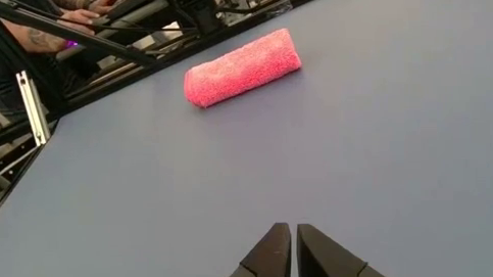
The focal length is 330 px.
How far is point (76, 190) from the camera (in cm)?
45.8
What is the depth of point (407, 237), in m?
0.24
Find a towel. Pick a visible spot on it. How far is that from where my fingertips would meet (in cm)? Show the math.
Where the fingertips would meet: pixel (290, 237), depth ≈ 10.9 cm
Towel: pixel (264, 60), depth ≈ 45.4 cm
Forward = object depth - fingertip depth = 45.4 - 10.9 = 34.5 cm
Right of the fingertips ≈ -0.1 cm
Down from the fingertips ≈ -18.4 cm
Total distance = √(forward² + right² + down²) = √(34.5² + (-0.1)² + (-18.4)²) = 39.1 cm
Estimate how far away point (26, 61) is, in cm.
58.4
